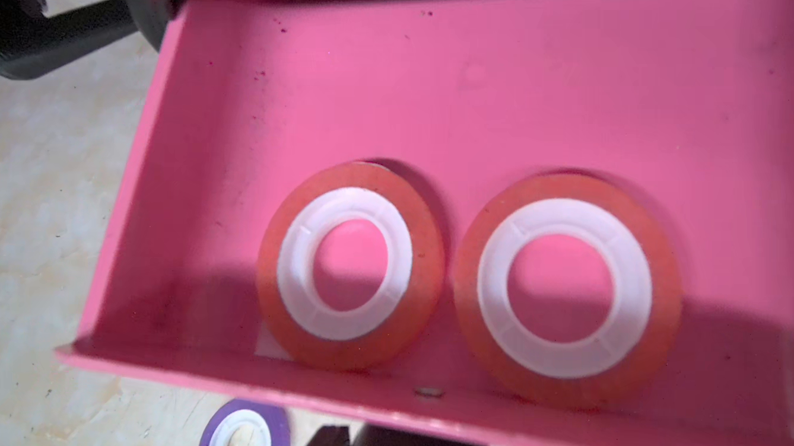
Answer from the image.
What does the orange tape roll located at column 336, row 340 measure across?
2.1 inches

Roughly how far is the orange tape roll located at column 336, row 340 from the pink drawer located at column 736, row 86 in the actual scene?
4.5 inches

